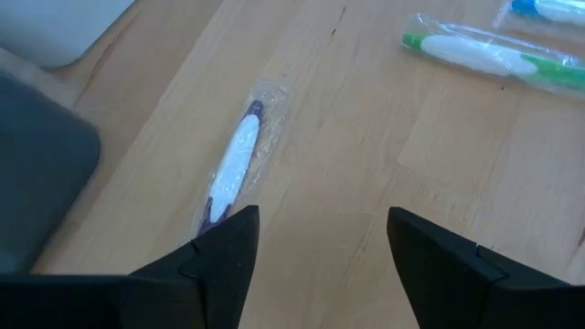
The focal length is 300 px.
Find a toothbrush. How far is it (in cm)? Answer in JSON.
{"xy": [486, 58], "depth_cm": 16.8}
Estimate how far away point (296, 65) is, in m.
0.18
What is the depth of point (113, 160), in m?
0.17
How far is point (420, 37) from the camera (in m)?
0.17
